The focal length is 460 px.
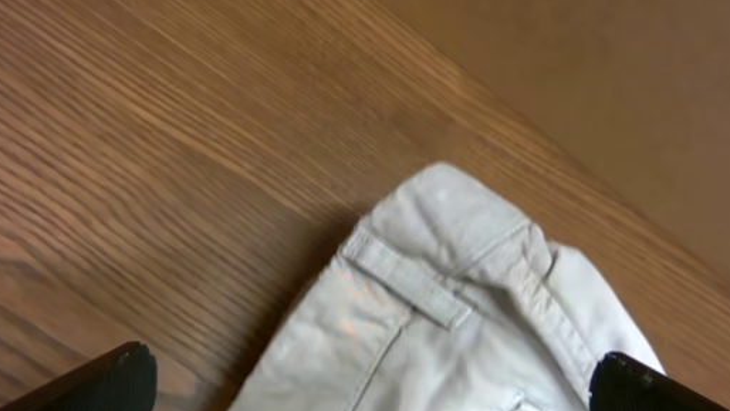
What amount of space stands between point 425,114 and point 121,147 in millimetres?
175

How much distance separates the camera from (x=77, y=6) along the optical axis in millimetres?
239

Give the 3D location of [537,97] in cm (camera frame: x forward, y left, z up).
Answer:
(30.9, -11.7, 7.3)

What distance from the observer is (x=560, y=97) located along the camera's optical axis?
299mm

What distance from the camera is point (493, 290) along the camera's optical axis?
170 millimetres

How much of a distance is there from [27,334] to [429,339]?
0.154 meters

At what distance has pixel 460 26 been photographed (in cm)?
29.9

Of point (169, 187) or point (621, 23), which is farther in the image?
point (621, 23)

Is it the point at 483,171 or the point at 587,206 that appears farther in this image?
the point at 587,206

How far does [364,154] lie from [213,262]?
0.342ft

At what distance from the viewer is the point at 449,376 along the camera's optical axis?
0.177m

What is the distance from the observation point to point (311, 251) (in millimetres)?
233

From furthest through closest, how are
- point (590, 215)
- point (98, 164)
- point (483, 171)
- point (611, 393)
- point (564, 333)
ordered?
point (590, 215)
point (483, 171)
point (98, 164)
point (564, 333)
point (611, 393)

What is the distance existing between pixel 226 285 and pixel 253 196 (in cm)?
4.7

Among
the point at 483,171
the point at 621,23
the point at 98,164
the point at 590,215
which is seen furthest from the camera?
the point at 590,215

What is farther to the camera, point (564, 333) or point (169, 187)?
point (169, 187)

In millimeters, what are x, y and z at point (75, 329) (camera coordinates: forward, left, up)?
(184, 114, -49)

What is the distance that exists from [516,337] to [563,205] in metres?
0.165

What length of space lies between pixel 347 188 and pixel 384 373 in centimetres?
11.0

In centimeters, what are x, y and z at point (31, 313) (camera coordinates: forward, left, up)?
(18.1, 12.9, -4.2)

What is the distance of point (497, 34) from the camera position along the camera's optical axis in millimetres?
289

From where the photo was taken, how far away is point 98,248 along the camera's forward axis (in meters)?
0.199

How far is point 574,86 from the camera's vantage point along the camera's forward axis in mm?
287
